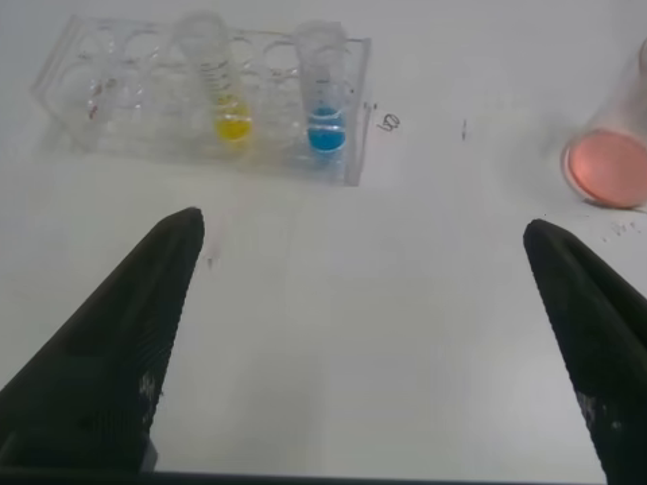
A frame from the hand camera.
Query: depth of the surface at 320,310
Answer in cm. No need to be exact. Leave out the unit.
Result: 31
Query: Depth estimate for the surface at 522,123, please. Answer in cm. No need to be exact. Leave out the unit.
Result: 37
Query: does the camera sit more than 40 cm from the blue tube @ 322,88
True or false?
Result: False
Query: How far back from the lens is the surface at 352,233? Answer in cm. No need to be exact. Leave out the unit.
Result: 33
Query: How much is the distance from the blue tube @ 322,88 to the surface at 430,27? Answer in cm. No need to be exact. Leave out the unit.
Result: 21
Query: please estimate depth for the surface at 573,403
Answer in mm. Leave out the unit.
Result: 278
